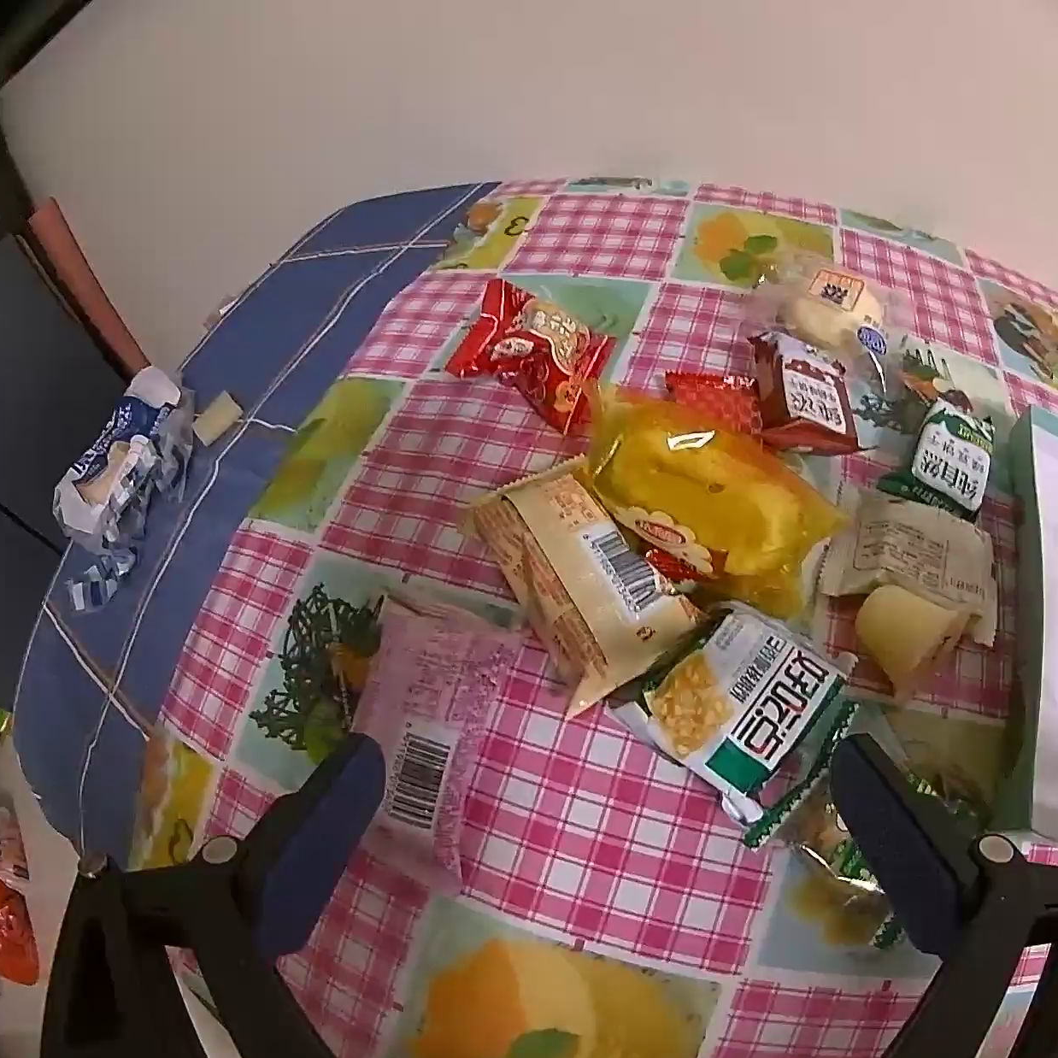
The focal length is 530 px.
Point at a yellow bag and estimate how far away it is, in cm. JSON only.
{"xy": [699, 488], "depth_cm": 17.5}
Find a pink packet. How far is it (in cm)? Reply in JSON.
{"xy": [437, 669], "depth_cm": 17.7}
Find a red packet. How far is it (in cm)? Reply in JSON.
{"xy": [523, 341], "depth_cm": 22.6}
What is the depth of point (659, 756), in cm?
19.0
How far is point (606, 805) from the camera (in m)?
0.184
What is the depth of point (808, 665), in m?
0.173
